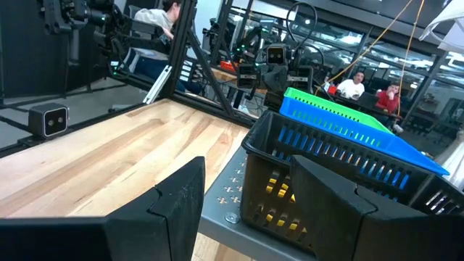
Fingertips: closer than 16 cm to the blue bin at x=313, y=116? Return a boolean.
False
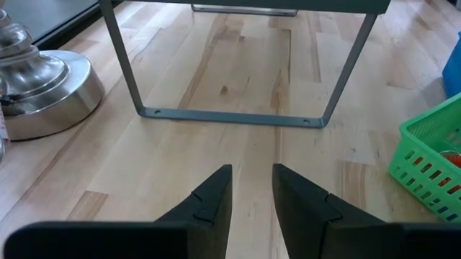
Fingertips: closer than 20 cm to the blue bin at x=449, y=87? Return a boolean.
False
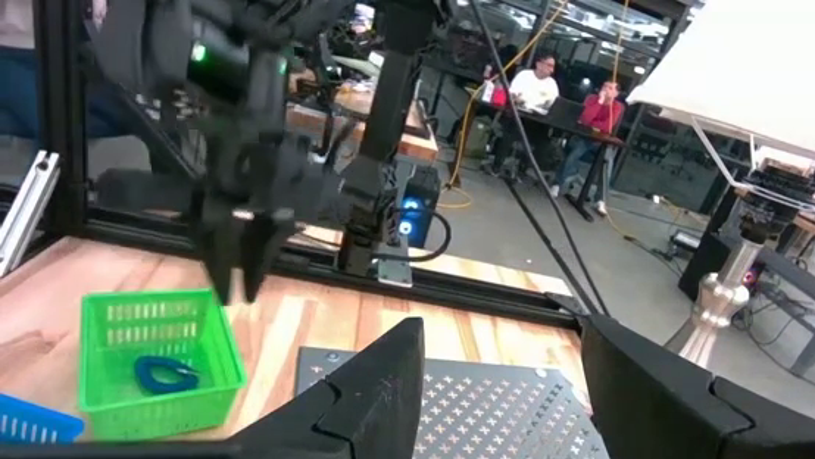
Fingertips: closer than 24 cm to the blue bin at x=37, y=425? Return a boolean.
False
